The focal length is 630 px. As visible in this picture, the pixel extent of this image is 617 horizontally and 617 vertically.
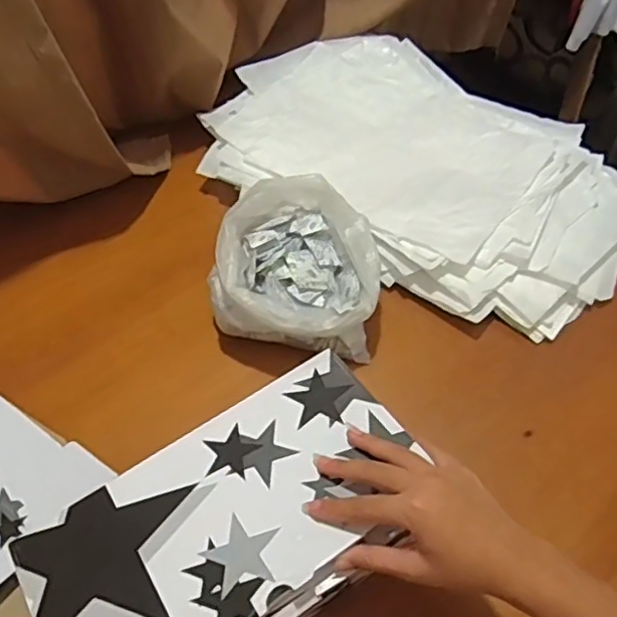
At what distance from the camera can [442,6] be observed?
39.39 inches

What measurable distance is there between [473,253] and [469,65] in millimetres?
1435

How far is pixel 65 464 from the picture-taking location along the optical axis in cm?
56.8

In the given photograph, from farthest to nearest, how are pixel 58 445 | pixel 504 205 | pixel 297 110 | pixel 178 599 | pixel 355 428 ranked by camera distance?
pixel 297 110, pixel 504 205, pixel 58 445, pixel 355 428, pixel 178 599

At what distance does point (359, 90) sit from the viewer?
0.800 m

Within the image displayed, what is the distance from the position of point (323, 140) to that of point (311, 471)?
1.453 ft

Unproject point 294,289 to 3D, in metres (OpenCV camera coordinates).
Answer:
(-0.013, -0.018, 0.609)

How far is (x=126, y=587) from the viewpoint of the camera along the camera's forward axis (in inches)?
16.64

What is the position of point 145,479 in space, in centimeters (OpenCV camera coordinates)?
(-12.2, 12.8, 47.3)

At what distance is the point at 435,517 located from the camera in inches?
15.41

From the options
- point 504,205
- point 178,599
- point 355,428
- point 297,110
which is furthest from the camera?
point 297,110

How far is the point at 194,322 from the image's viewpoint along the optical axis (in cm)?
66.7

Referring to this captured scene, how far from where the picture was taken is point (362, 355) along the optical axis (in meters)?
0.636

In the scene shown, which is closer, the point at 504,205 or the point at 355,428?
the point at 355,428

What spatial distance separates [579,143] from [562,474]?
385 millimetres

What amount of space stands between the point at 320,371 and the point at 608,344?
0.320 meters

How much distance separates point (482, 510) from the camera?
0.402 m

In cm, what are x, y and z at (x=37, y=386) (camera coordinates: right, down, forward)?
(-26.9, 7.7, 62.8)

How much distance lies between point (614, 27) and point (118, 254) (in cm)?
78.5

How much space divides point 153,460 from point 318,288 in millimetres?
226

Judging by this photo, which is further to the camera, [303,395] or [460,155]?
[460,155]

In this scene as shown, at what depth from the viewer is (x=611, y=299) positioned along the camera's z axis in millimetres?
661
